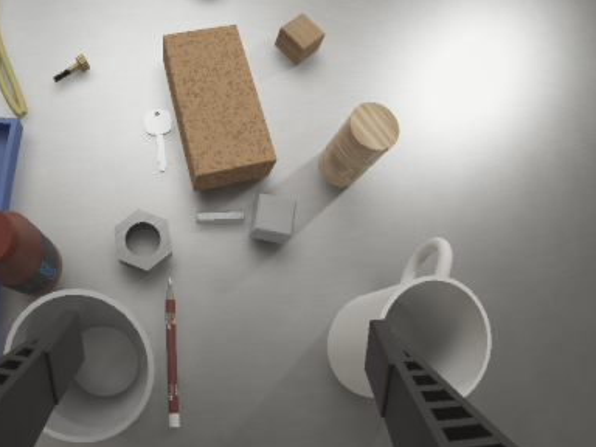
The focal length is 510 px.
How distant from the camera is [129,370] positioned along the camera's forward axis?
1.091 ft

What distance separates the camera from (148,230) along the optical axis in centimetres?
36.3

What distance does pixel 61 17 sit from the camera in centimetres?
38.6

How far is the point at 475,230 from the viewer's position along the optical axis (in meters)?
0.430

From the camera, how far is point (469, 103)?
0.463 meters

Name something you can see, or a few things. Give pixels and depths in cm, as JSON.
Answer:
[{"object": "bottle", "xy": [13, 252], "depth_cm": 25.0}, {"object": "pen", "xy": [171, 359], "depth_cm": 33.9}, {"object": "cylinder", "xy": [359, 143], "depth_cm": 33.3}, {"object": "cube", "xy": [272, 219], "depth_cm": 35.9}, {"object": "cup", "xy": [101, 367], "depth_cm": 32.8}, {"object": "mug", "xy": [419, 322], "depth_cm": 38.9}]

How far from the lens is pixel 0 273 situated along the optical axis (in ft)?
0.843

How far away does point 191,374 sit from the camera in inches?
13.63

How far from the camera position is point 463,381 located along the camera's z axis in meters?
0.308
